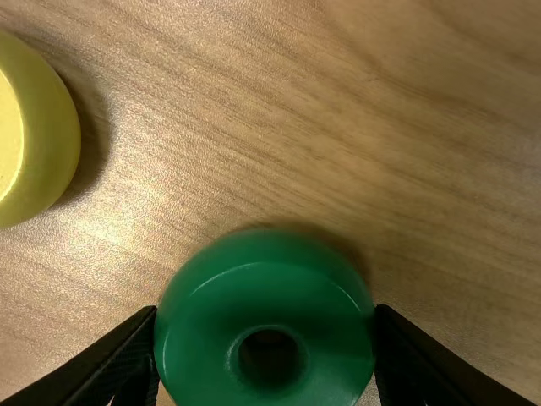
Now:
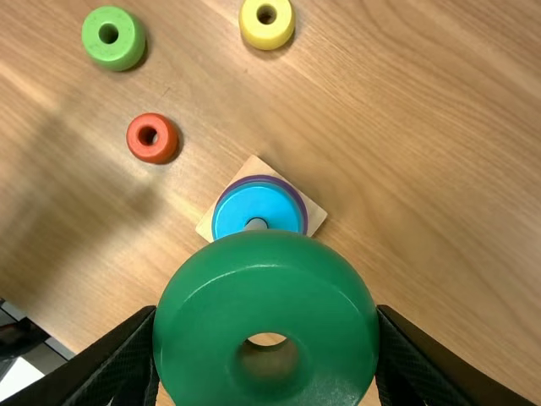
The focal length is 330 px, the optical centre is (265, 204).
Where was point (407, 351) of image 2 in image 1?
on the gripper
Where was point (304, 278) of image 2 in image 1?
moved
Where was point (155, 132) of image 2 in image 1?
out of view
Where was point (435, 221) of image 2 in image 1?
out of view
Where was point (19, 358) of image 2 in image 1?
out of view
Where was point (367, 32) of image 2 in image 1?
[333, 87]
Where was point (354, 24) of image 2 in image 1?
[285, 66]
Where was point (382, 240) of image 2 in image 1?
out of view
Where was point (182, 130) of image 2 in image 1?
out of view
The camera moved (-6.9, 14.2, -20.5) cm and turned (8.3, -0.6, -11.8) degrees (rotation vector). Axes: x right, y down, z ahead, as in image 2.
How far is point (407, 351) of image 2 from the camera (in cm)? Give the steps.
In image 1: it moves with the camera, so can't triangulate
Estimated depth ≈ 7.1 cm
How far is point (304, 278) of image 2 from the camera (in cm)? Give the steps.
In image 1: it moved, so can't triangulate
Estimated depth ≈ 7.2 cm
